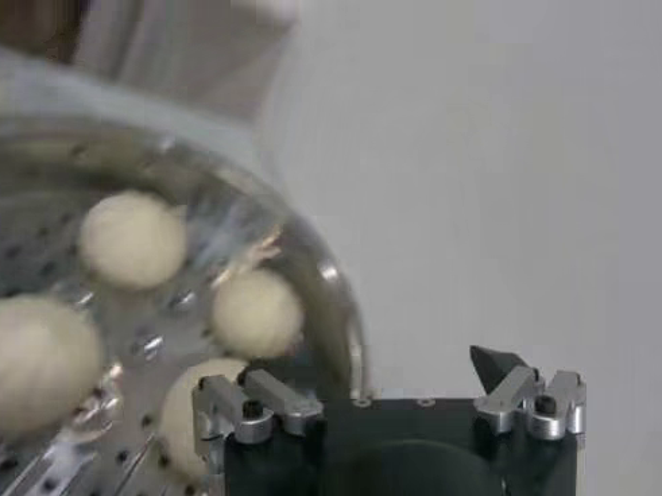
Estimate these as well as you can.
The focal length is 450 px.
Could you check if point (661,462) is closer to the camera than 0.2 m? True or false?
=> false
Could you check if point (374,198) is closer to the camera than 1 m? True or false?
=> true
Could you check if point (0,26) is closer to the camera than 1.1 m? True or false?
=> false
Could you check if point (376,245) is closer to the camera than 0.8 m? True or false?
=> true
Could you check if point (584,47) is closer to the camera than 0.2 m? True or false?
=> false
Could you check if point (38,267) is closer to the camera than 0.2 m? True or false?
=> false
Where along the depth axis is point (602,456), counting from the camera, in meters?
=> 0.398 m, roughly.
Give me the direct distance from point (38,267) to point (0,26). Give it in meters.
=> It's about 1.502 m.
